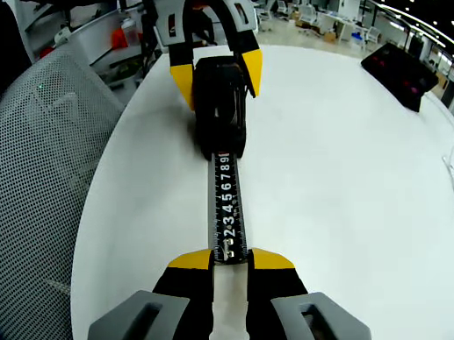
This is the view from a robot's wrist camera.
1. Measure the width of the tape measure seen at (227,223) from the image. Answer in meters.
about 0.022 meters
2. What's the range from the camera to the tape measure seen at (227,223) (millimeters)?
about 132 millimeters
